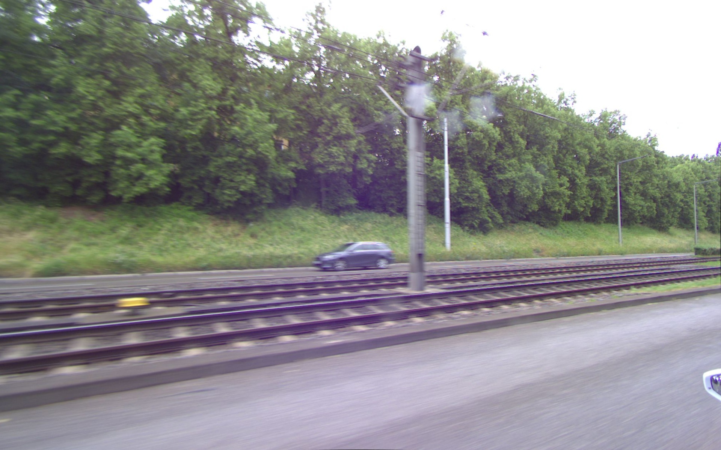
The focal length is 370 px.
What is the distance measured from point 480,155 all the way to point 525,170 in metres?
4.65

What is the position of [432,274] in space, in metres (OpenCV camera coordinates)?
(2.72, 1.78, 14.55)

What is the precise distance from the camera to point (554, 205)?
40.8 meters

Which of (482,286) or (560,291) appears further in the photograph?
(482,286)

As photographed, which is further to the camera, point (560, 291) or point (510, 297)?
point (560, 291)

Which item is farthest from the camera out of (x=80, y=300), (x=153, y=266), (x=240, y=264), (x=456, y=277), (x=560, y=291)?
(x=240, y=264)

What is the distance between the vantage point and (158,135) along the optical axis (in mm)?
22288

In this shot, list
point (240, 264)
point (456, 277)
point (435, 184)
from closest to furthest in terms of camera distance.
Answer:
point (456, 277)
point (240, 264)
point (435, 184)

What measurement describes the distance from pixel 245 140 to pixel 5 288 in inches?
503

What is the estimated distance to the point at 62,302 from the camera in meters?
8.20

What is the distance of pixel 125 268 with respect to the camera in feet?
52.7

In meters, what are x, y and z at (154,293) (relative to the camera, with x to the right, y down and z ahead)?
(-5.20, 1.58, 9.23)

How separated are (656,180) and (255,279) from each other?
71821mm

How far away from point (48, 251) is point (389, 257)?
51.4 ft

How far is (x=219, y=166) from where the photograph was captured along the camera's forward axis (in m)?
21.5

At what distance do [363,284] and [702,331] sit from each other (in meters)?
7.43

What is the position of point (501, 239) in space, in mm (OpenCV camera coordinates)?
(12438, 1034, 33342)

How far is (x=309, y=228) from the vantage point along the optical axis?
80.5ft

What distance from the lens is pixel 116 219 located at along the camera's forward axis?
18.7 metres

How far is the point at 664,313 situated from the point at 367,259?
44.6ft

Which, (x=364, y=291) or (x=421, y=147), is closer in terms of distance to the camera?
(x=364, y=291)

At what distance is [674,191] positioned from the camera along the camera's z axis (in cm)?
6236

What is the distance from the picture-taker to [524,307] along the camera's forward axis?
7254 millimetres
